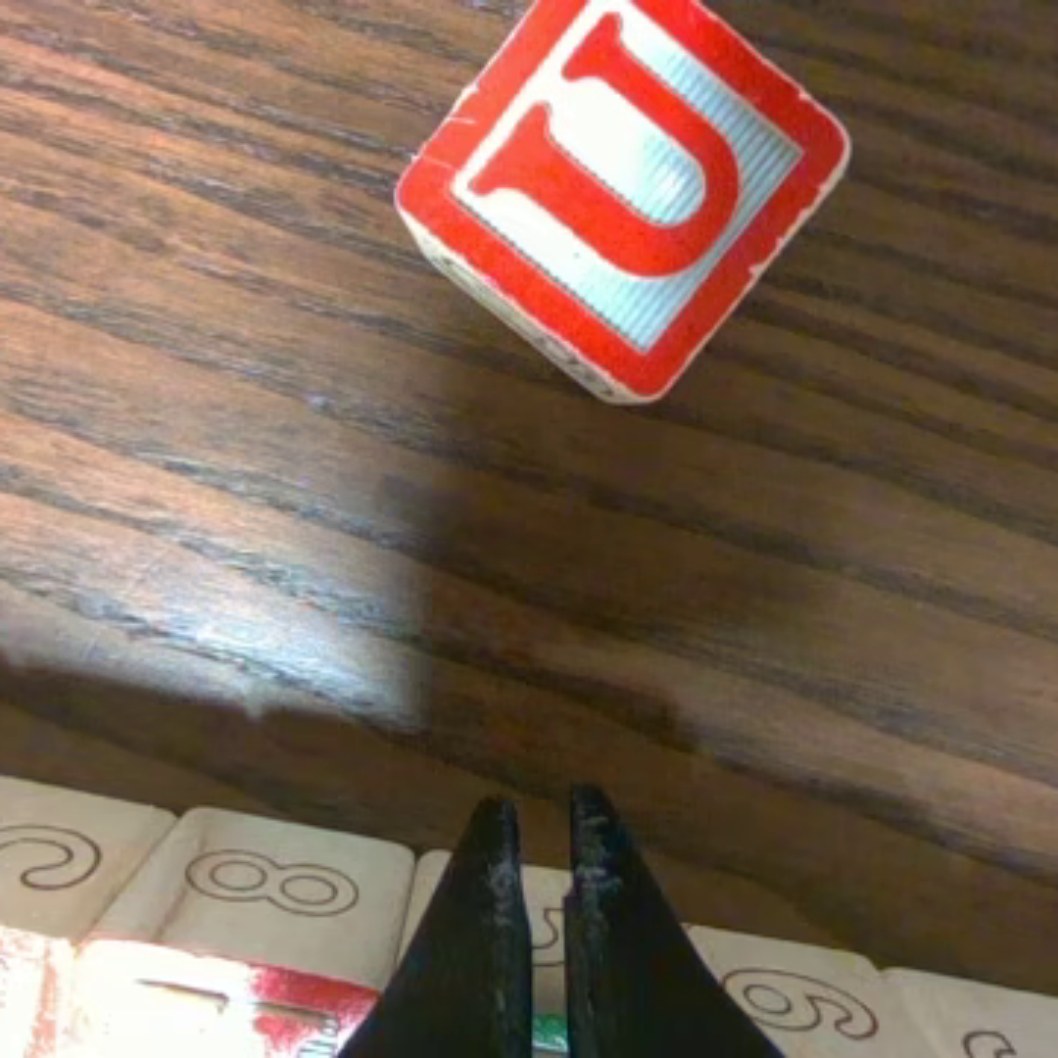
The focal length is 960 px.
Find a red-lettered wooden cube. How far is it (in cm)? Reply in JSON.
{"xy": [621, 174], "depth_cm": 8.3}
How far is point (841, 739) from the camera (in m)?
0.12
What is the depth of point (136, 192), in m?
0.11
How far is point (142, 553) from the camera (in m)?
0.12
